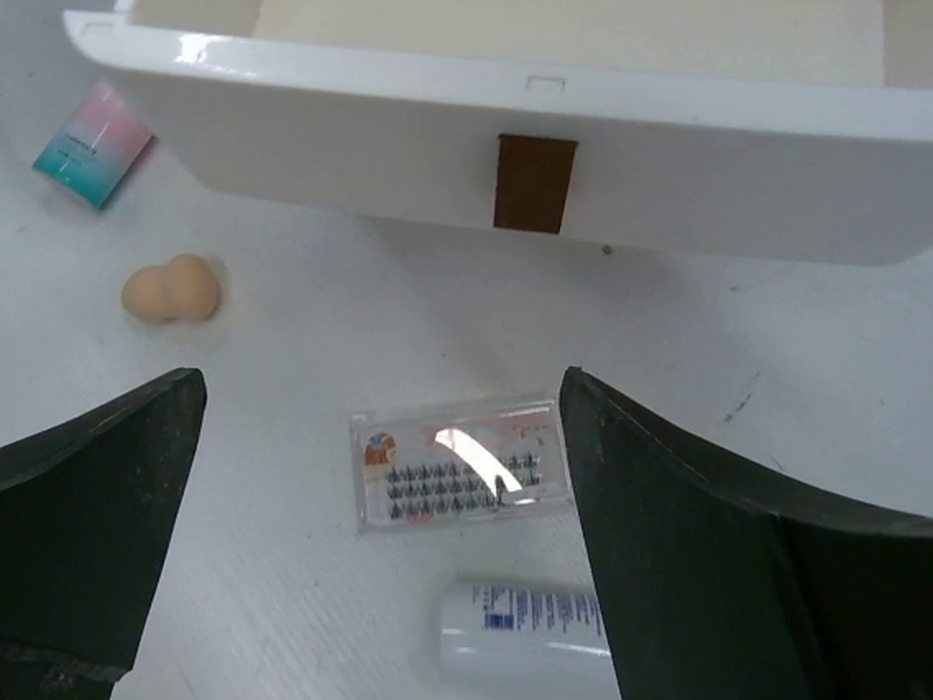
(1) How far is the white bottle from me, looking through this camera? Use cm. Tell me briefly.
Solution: Its depth is about 28.0 centimeters.
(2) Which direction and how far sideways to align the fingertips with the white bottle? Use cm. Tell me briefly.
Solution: Probably 5.3 centimeters right.
